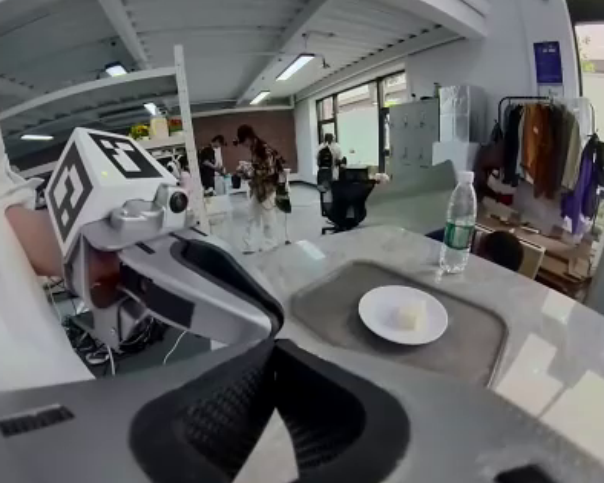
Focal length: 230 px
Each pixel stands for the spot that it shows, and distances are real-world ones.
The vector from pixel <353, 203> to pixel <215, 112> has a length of 4.14 m.
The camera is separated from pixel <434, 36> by 2.34 m.
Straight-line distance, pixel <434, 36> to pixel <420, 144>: 1.63 m.
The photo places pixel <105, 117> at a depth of 3.60 m.
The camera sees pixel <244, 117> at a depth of 4.92 m.
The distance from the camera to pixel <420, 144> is 2.90 m.
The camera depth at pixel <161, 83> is 1.16 m.
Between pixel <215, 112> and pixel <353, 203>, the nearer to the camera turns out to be pixel <353, 203>.
